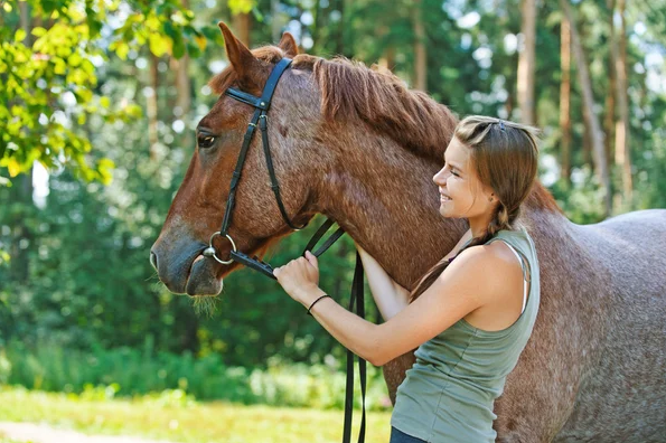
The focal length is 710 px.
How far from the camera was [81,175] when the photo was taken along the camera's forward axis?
501 cm

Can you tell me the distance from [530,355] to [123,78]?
24.0 m

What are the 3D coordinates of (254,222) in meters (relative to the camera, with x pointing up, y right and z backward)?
(0.00, -0.32, -2.85)

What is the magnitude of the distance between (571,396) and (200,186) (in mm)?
1735

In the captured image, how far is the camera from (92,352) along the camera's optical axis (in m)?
14.6

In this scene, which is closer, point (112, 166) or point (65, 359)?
point (112, 166)

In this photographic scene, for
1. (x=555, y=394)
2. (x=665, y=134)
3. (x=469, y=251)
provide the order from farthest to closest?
(x=665, y=134) > (x=555, y=394) > (x=469, y=251)

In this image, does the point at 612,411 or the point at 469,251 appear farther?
the point at 612,411

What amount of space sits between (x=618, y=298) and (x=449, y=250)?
2.86 feet

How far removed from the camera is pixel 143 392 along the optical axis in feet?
39.4

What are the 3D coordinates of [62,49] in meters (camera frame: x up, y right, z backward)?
(1.12, -1.77, -4.62)

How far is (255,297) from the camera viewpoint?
15602 millimetres

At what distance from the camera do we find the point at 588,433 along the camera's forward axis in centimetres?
298

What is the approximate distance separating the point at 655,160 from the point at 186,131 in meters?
12.2

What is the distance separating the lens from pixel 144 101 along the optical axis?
1050 inches

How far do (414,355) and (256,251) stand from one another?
2.67 ft

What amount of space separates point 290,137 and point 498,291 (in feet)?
3.62

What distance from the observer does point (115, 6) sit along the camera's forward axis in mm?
4408

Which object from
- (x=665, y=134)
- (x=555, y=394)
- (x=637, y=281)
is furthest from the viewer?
(x=665, y=134)

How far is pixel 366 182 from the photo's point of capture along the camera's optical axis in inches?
111

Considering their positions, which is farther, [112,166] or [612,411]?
[112,166]

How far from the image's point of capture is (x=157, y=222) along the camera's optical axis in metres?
15.5

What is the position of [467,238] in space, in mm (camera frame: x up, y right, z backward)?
(-65, 504, -2650)
